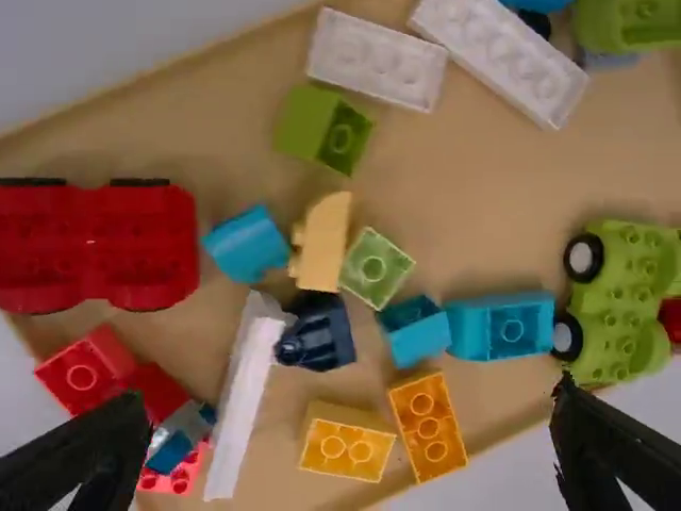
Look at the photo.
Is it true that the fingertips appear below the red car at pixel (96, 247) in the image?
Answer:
Yes.
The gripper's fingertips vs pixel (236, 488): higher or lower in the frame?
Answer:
In the frame, the gripper's fingertips appear higher than pixel (236, 488).
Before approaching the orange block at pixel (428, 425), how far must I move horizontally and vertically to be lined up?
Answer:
Translate 44 mm to the right and 116 mm down.
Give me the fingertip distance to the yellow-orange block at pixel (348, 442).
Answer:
Around 148 mm, I'd say.
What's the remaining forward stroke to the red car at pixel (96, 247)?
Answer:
Roughly 98 mm ahead of the tips.
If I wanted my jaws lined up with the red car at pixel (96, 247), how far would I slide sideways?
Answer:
Maybe 114 mm to the left.
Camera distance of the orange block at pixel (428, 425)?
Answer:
The orange block at pixel (428, 425) sits about 236 mm away.
